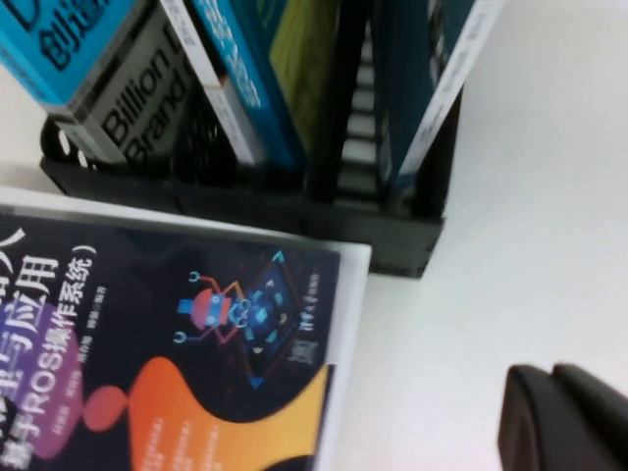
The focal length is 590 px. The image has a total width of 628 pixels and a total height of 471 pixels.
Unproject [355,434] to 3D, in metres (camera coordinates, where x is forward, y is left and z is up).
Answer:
(0.393, -0.028, -0.122)

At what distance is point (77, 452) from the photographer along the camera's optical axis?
330 millimetres

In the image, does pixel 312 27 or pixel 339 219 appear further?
pixel 312 27

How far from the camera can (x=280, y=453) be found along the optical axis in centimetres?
32.8

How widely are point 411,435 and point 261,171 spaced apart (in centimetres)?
21.6

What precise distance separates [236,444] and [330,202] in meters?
0.195

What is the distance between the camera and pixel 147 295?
367 mm

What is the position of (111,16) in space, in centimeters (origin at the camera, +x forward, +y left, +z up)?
(35.1, 11.8, 13.6)

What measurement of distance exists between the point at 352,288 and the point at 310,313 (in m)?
0.036

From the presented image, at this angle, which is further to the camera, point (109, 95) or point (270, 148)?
point (270, 148)

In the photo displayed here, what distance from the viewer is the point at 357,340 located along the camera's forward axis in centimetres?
41.7

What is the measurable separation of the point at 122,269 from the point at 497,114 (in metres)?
0.316

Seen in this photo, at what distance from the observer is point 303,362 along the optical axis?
1.142 feet

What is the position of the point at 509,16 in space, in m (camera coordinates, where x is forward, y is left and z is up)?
(0.522, -0.171, 0.202)

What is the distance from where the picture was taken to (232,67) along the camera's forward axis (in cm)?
34.4

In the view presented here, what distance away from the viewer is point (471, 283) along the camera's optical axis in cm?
43.1

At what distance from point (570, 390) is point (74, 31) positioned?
1.042 feet

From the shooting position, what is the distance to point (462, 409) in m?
0.397

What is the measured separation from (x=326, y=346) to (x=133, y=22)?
232 millimetres

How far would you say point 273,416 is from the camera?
33.6 cm
